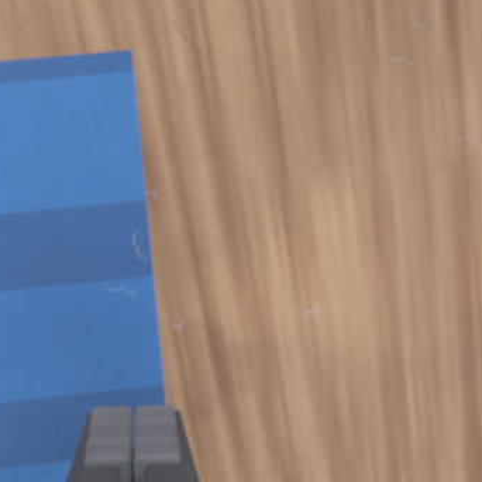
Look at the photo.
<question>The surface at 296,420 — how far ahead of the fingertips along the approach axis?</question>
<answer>55 mm</answer>
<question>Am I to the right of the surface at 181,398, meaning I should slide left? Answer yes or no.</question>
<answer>no</answer>
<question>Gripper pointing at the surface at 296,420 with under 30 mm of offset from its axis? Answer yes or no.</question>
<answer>no</answer>
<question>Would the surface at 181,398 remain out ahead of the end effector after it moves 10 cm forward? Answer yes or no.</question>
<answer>no</answer>
